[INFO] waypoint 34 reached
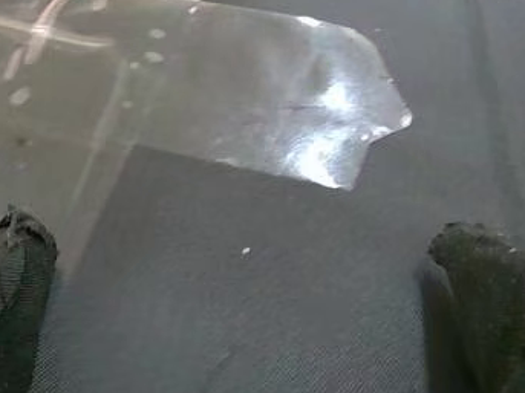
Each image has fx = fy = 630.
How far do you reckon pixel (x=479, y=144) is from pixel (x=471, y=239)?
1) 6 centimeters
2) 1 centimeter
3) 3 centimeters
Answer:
1
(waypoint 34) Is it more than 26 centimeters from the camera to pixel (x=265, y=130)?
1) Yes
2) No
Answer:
2
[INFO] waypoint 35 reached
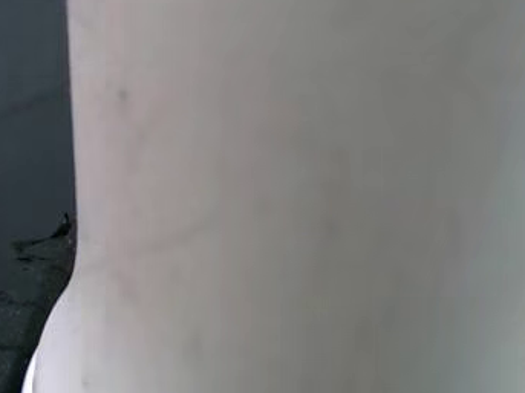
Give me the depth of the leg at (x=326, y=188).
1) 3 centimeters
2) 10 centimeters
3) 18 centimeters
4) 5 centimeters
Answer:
4
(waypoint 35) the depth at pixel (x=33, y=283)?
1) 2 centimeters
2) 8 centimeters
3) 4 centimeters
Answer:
2
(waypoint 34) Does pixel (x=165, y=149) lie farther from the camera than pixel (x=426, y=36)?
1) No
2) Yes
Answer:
1
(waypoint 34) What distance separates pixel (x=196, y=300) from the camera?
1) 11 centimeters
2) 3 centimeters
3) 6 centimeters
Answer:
1
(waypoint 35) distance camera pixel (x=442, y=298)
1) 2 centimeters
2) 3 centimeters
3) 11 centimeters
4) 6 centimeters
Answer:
4
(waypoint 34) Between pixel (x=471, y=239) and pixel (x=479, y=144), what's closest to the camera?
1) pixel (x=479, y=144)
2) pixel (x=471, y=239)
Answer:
2
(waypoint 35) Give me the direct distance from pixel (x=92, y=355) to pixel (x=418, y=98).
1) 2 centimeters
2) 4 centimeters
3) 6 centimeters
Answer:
2
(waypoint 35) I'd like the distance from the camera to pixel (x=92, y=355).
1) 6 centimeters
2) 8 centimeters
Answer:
1
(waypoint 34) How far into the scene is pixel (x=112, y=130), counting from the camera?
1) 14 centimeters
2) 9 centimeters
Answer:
1
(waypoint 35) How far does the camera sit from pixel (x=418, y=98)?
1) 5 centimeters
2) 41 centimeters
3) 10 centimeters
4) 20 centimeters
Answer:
1
